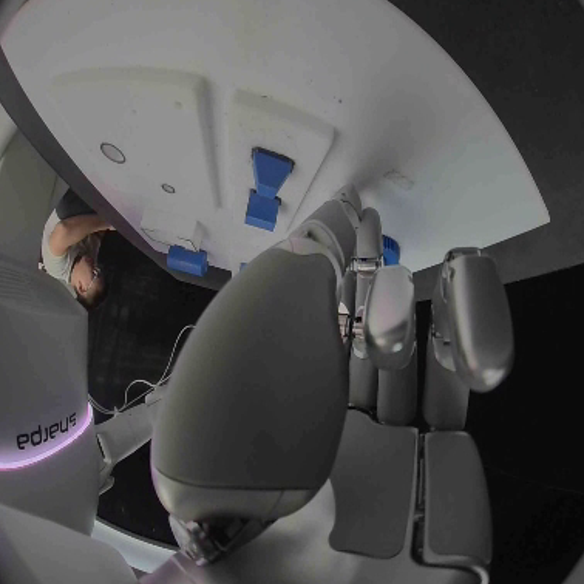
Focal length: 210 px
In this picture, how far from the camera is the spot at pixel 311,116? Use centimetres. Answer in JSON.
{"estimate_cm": 8.7}

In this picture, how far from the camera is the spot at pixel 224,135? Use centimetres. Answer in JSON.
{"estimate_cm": 10.6}

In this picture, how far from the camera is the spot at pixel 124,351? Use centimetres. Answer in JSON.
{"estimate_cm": 114.0}

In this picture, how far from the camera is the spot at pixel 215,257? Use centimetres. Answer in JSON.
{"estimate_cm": 32.3}

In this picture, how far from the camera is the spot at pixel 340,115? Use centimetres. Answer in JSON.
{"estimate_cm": 8.3}

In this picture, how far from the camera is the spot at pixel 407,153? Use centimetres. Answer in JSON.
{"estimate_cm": 9.1}

